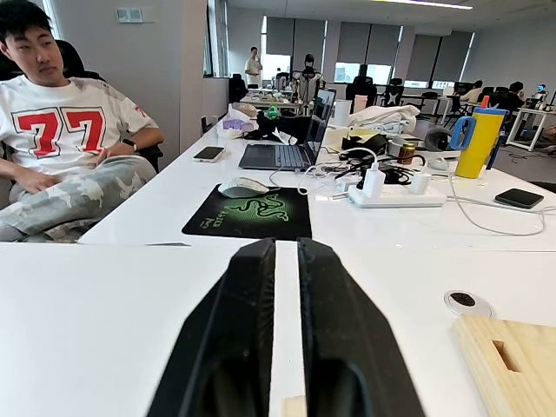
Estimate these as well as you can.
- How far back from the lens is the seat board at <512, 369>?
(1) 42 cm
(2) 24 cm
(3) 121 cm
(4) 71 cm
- 2
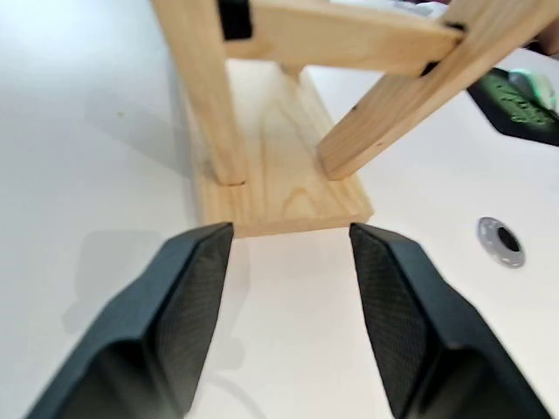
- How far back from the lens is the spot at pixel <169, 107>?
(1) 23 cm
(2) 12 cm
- 1
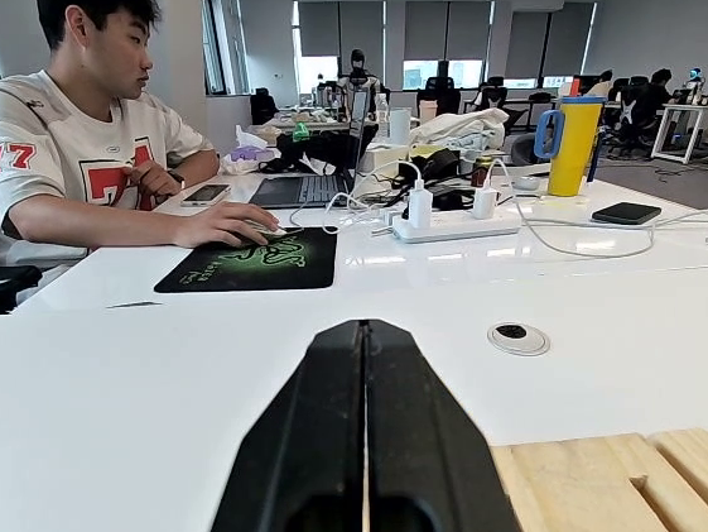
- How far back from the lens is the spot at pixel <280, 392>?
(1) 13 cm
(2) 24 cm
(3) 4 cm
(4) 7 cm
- 4
